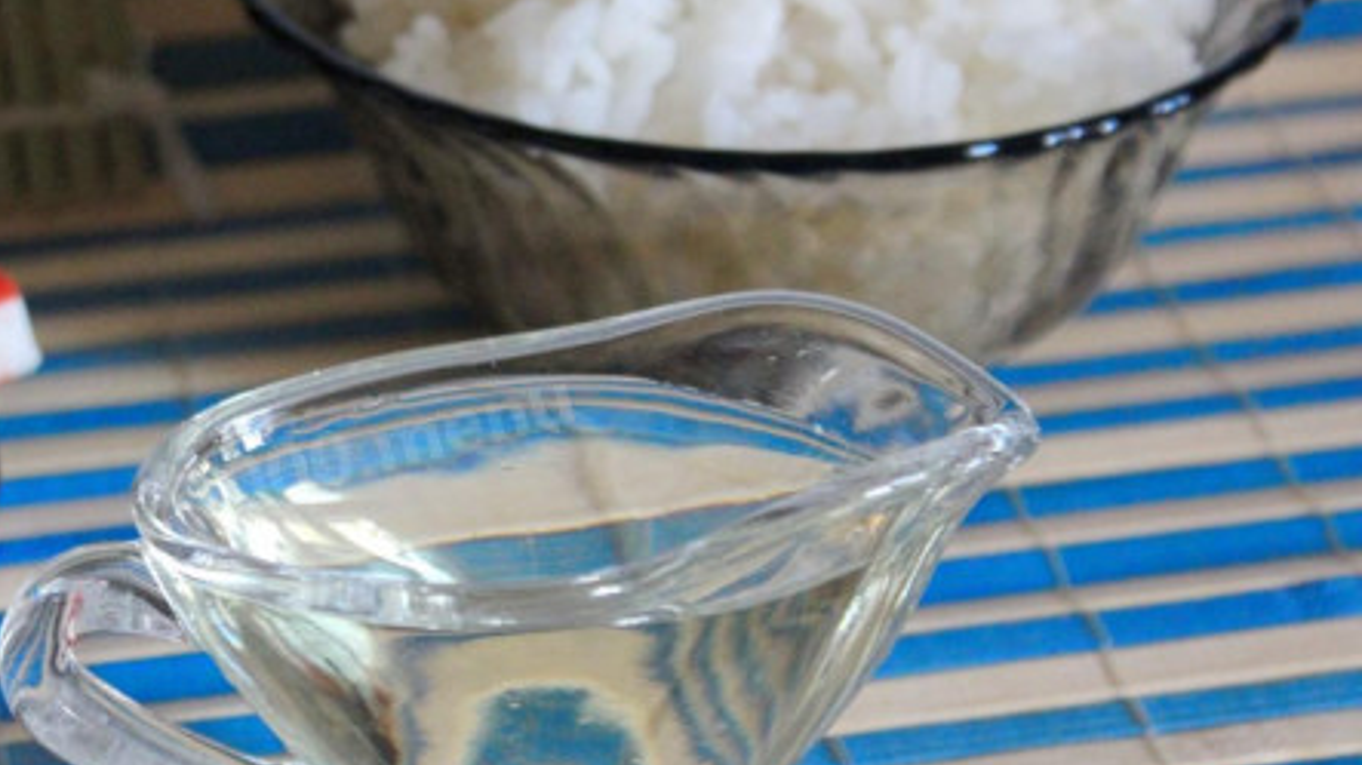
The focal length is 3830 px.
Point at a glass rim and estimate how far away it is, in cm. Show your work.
Pixel: (607, 585)
Edge pixels: (133, 517), (1013, 394)
Size in the image = √((1013 - 133)² + (517 - 394)²) = 889 px
Physical size ≈ 10.5 cm
Distance from the camera = focal length · physical size / size in the image = 3830 · 10.5 / 889 = 45.2 cm
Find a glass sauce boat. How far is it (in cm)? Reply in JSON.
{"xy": [536, 634], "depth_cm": 44.0}
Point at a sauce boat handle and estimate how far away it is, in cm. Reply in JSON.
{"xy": [152, 738], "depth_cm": 47.4}
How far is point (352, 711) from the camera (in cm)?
45.2
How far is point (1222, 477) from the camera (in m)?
0.590
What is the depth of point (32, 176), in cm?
69.1
